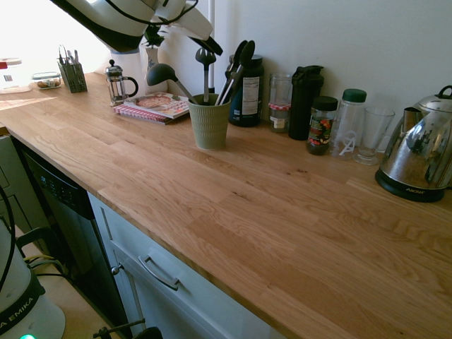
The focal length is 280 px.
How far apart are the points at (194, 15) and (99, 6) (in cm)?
19.5
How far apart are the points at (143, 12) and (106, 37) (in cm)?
8.4
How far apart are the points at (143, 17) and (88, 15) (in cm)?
9.7
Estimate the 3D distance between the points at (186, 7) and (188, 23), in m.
0.032
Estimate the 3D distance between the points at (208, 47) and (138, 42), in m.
0.228
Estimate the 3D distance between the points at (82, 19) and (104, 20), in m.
0.038
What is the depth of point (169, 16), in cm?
59.6
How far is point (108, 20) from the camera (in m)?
0.506
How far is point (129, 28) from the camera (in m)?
0.528
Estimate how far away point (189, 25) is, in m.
0.614
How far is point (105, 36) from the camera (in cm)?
51.8
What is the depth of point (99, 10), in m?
0.492
